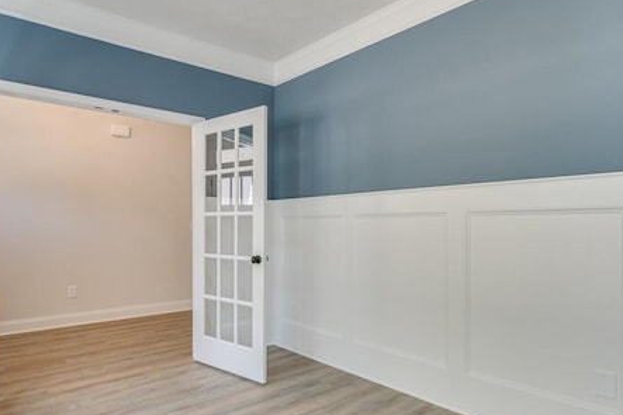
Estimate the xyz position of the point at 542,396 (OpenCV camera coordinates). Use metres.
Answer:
(1.24, 1.04, 2.33)

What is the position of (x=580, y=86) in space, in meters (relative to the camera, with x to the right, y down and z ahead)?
(1.40, -0.64, 2.32)

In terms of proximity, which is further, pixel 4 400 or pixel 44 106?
pixel 44 106

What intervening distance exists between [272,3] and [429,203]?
1.84m

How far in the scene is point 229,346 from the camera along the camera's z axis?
3.08 m

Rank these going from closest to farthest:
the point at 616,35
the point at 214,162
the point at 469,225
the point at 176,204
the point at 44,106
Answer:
the point at 616,35 < the point at 469,225 < the point at 214,162 < the point at 44,106 < the point at 176,204

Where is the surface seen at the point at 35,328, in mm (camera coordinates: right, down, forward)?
(-3099, 1361, 3972)

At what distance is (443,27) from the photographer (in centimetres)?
284

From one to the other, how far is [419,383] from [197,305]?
1.85m

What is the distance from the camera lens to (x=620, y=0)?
2222 millimetres

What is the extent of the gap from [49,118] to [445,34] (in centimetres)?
419

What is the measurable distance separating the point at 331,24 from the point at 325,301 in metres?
2.33

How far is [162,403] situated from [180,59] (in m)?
2.73

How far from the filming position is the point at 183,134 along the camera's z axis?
5463 millimetres

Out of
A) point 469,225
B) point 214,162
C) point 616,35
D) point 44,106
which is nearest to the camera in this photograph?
point 616,35

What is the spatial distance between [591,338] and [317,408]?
5.14ft

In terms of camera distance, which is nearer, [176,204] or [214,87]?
[214,87]

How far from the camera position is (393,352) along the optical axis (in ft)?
9.76

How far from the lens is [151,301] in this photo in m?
5.00

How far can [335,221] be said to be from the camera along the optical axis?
3.42 m

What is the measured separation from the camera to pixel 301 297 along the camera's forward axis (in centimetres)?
368

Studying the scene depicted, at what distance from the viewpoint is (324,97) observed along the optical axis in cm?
358
